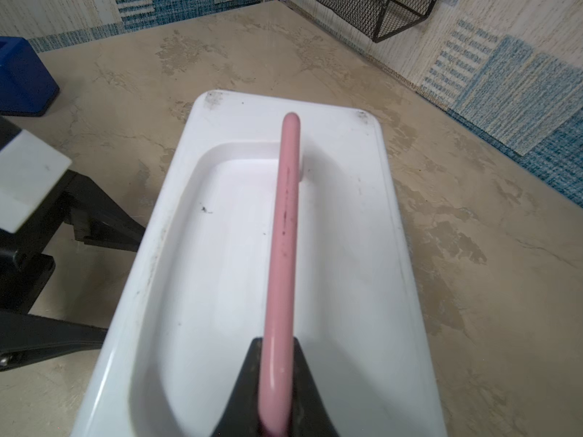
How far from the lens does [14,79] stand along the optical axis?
0.881ft

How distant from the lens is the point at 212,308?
0.111 m

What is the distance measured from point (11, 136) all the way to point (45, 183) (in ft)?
0.068

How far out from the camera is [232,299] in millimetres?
114

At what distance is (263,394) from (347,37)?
633 millimetres

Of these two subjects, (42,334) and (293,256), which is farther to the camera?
(42,334)

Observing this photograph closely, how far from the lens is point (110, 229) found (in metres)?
0.206

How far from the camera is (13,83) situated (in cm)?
27.0

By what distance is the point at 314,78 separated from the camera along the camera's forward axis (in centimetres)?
43.0

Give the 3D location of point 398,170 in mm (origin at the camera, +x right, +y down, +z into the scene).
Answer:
(143, -60, 344)

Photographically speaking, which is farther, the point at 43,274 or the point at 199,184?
the point at 43,274

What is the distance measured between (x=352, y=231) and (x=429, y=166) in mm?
284

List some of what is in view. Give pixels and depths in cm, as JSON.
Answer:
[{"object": "pink handle", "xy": [285, 226], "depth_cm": 8.6}]

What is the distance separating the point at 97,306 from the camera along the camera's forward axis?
8.23 inches

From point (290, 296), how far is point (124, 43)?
0.549m

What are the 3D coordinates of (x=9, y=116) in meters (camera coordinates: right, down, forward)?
(-0.375, -0.127, 0.300)

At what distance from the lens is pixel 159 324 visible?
0.336 ft
